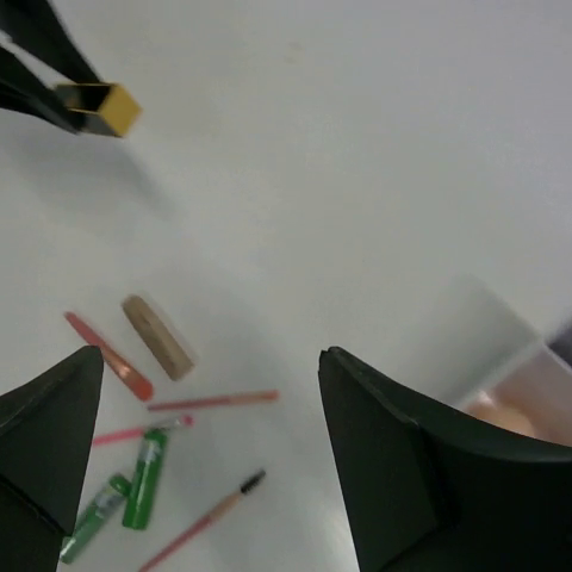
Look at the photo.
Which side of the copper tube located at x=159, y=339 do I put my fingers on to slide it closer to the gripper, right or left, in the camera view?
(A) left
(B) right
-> A
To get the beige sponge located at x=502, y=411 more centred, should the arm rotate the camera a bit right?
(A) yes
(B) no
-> A
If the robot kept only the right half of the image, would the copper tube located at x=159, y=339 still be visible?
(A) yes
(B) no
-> B
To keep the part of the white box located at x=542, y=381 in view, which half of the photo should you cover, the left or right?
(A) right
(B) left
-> B
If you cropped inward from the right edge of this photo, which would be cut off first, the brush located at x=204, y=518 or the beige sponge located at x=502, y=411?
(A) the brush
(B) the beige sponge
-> B
